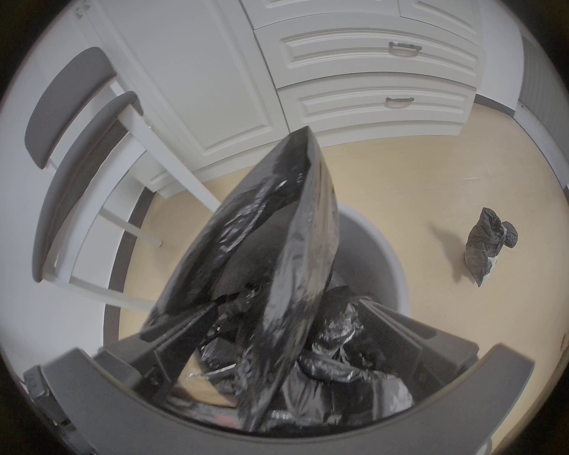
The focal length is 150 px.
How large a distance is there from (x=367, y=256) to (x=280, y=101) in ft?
1.620

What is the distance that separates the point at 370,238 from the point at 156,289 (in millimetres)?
741

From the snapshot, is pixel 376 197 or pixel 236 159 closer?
pixel 376 197

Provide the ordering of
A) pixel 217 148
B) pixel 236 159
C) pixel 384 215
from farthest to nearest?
pixel 236 159 > pixel 217 148 > pixel 384 215

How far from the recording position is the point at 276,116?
17.24 inches

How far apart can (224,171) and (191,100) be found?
1.092 feet

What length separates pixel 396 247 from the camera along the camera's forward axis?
327 millimetres

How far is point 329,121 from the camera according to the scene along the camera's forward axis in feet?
1.477

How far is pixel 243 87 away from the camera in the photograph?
0.345 meters

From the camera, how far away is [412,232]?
1.075 ft

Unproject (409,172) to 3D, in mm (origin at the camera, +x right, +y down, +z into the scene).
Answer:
(407, -179, 402)

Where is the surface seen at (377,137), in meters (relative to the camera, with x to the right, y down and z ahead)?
(0.366, -0.357, 0.495)

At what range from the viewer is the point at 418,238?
317 millimetres

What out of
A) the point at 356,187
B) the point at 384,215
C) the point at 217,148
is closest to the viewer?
the point at 384,215

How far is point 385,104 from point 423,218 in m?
0.390

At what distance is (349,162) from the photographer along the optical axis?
48.8cm

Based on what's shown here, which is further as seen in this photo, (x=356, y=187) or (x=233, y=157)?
(x=233, y=157)

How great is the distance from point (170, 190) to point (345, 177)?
86.1 cm

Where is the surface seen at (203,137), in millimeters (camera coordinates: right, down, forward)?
(-302, -335, 478)

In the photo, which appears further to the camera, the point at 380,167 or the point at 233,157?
the point at 233,157

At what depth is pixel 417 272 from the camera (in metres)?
0.285

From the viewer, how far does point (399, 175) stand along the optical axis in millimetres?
408

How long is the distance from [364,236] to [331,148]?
0.524 m
